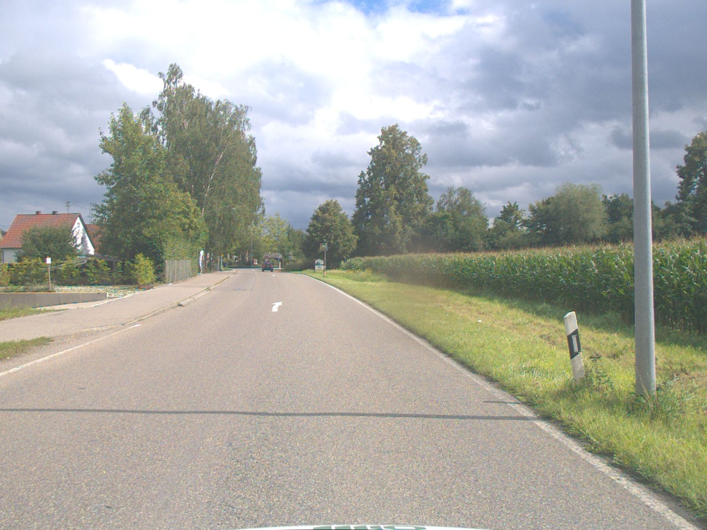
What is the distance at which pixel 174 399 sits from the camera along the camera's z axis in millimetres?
7931

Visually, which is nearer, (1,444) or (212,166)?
(1,444)

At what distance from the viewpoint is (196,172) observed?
64985mm

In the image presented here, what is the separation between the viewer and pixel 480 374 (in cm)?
1007

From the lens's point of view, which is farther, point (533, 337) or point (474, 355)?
point (533, 337)

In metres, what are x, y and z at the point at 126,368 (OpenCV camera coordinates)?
(-3.27, 1.42, 10.17)

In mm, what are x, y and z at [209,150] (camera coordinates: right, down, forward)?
(-14532, -10960, 71312)

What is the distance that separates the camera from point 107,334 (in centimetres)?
1526

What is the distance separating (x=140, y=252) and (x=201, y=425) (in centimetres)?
3578

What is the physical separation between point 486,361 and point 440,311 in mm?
12073

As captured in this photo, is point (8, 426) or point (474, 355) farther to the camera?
point (474, 355)

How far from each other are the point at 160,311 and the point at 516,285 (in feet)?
49.3

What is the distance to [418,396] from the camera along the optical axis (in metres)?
8.31

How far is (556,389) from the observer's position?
27.3ft

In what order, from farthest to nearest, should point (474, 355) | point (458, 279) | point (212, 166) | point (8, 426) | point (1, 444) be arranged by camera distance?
point (212, 166), point (458, 279), point (474, 355), point (8, 426), point (1, 444)

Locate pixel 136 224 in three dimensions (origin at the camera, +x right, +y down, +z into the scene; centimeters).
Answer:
(-1263, -225, 4124)

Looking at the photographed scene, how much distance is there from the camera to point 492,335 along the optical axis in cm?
1481

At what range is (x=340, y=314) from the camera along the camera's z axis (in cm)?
2140

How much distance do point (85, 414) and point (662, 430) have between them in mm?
5492

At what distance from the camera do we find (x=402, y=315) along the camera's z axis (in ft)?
64.1

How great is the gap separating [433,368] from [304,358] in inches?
87.4

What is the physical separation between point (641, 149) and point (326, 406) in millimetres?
4061

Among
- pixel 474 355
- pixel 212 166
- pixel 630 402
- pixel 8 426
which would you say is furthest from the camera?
pixel 212 166
